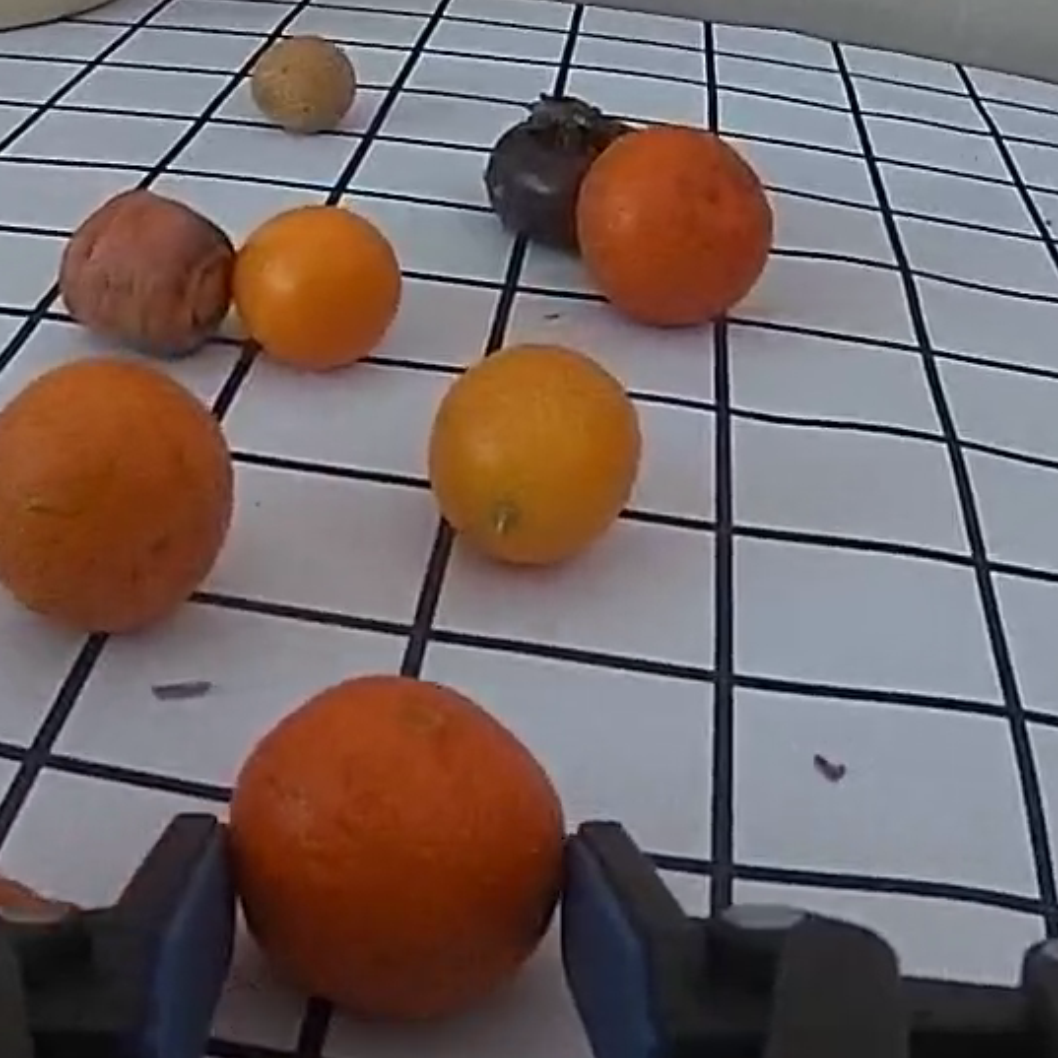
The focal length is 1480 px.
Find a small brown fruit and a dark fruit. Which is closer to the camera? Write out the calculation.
Small brown fruit: pixel (304, 81), depth: about 38.8 cm
Dark fruit: pixel (550, 170), depth: about 33.4 cm
Comparison: 33.4 < 38.8
Answer: dark fruit
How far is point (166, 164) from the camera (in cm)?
37.7
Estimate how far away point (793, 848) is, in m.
0.196
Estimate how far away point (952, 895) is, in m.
0.189
